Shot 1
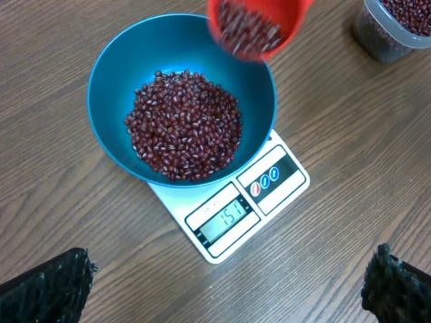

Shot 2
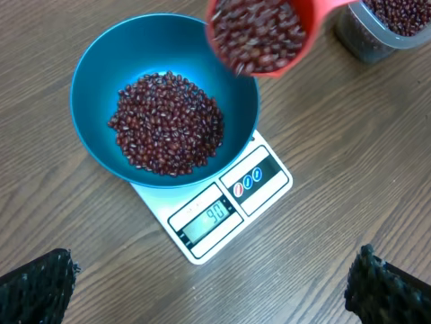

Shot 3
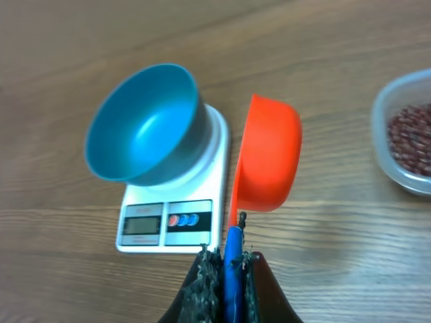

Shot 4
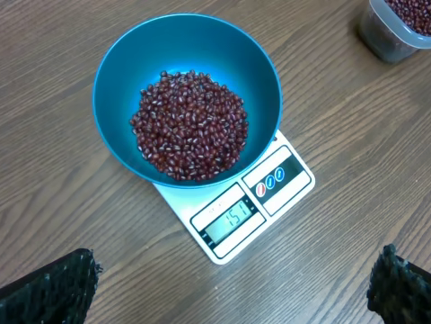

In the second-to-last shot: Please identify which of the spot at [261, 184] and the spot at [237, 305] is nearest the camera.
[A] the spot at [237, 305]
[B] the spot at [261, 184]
[A]

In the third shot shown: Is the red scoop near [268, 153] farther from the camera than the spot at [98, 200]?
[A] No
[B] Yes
[A]

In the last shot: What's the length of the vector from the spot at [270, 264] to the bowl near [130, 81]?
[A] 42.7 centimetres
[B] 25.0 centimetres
[B]

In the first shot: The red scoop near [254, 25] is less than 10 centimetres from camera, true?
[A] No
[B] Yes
[A]

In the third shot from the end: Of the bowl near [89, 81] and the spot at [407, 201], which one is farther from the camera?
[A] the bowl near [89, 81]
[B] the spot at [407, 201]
[B]

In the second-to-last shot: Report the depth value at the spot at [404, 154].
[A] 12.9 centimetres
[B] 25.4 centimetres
[B]

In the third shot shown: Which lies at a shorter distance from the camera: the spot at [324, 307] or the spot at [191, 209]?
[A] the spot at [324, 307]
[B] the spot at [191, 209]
[A]

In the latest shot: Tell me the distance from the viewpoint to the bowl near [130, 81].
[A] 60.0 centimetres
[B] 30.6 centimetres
[B]

